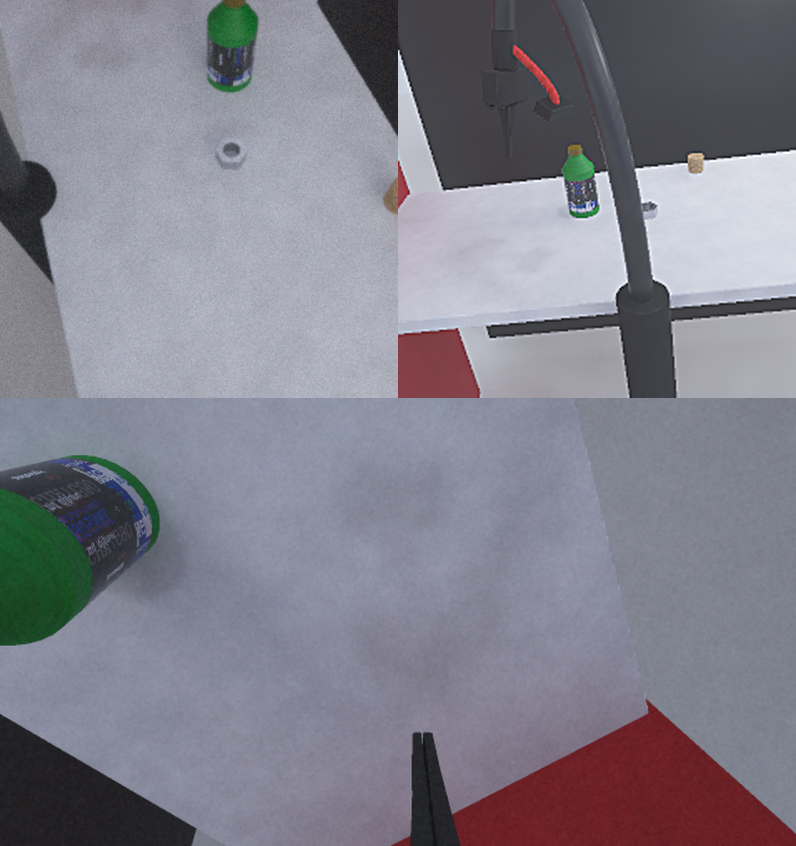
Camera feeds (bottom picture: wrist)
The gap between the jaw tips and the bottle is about 176 mm.
